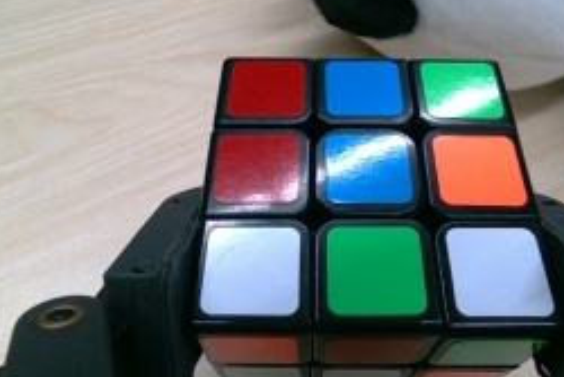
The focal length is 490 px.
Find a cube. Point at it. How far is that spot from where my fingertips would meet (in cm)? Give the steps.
Where the fingertips would meet: at (357, 231), depth ≈ 11.4 cm
Cube: at (377, 204), depth ≈ 7.8 cm
Ahead = object depth − fingertip depth = 7.8 − 11.4 = -3.6 cm
Right of the fingertips ≈ 0.0 cm
Down from the fingertips ≈ -0.7 cm
Straight-line distance = √(ahead² + right² + down²) = √((-3.6)² + 0.0² + (-0.7)²) = 3.7 cm
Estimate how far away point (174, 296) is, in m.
0.070
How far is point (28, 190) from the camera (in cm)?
17.0
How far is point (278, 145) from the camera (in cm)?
8.4
